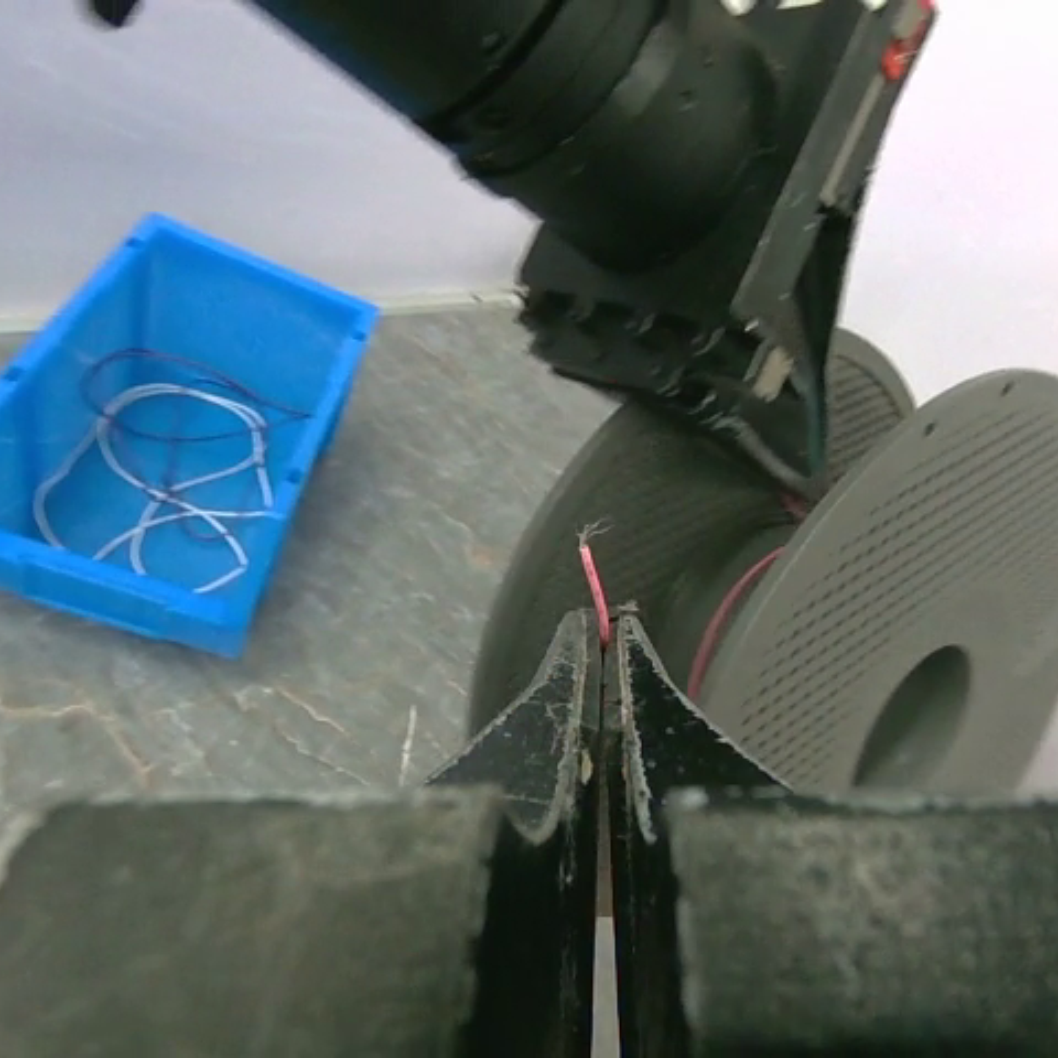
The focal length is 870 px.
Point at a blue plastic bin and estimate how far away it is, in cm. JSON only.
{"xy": [179, 296], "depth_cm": 56.6}
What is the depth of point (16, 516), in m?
0.47
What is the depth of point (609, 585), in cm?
21.2
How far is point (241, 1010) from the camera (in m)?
0.03
